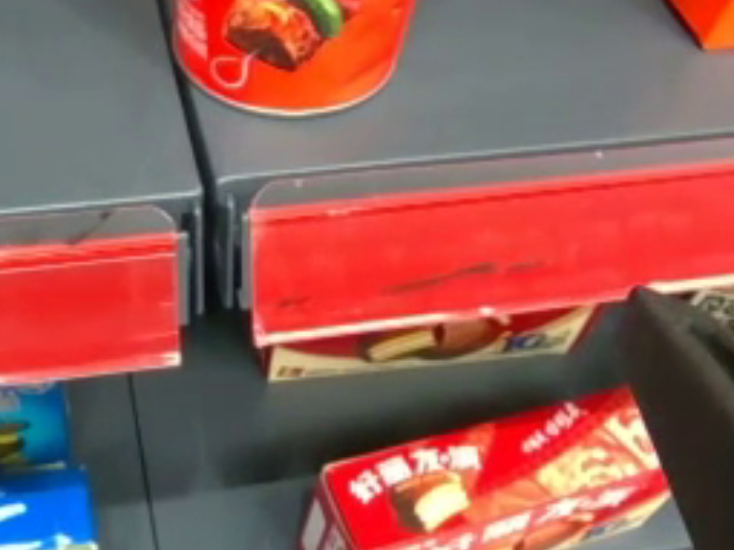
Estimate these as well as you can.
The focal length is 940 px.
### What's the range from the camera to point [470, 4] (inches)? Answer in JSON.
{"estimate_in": 12.2}

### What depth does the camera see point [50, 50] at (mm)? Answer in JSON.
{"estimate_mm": 272}

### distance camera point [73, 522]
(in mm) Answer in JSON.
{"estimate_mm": 471}

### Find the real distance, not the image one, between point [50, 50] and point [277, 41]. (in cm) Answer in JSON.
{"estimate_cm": 7.5}

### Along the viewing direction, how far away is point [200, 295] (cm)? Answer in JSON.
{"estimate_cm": 25.9}

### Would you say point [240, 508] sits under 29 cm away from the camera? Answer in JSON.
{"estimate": false}

